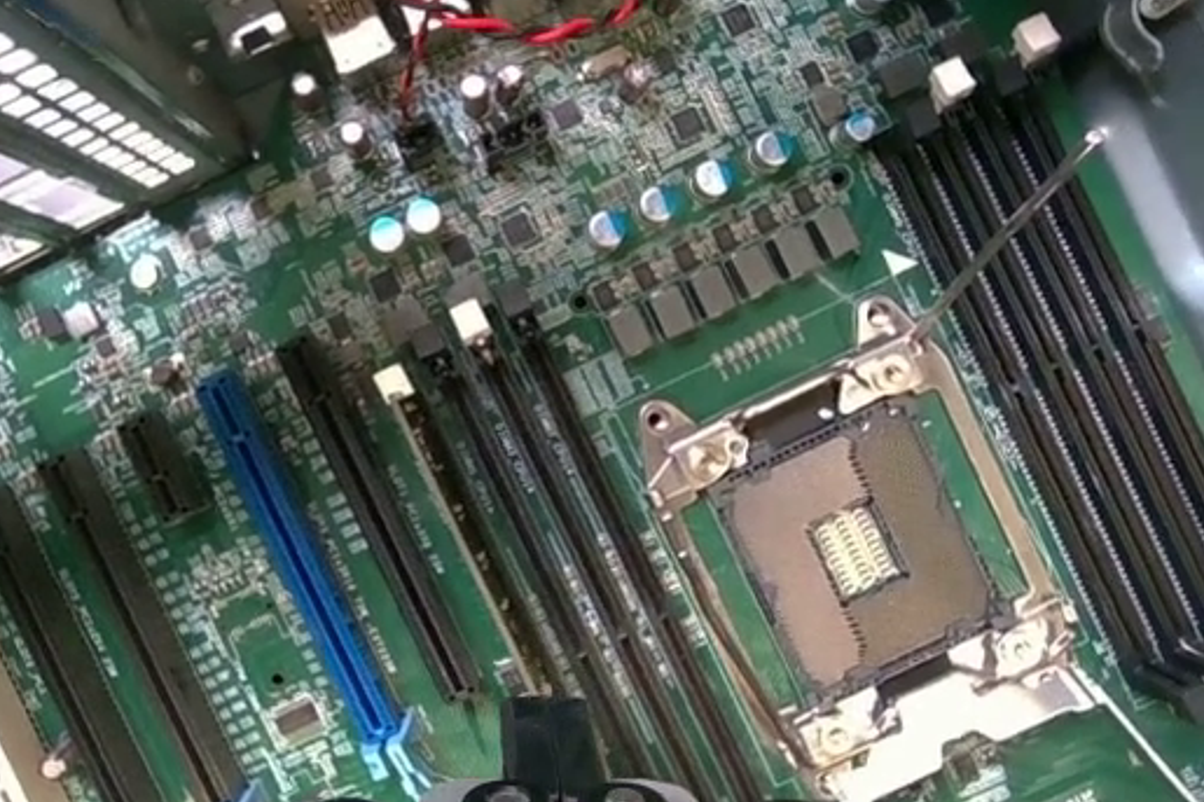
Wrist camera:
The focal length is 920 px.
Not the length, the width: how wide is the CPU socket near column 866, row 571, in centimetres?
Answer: 7.8 centimetres
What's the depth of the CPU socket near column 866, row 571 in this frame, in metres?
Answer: 0.214 metres
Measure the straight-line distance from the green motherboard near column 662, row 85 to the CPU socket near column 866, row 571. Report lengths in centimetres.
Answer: 12.3 centimetres
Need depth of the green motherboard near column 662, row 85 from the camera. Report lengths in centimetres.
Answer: 21.5 centimetres
